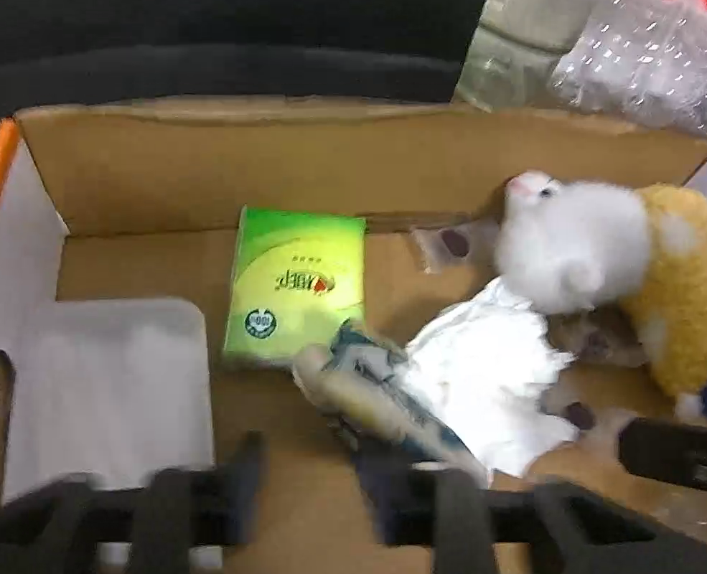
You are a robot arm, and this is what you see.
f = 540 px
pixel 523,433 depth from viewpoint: 175mm
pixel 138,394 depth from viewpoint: 144mm
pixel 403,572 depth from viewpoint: 165mm
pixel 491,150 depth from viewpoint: 214mm
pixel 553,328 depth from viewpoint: 220mm
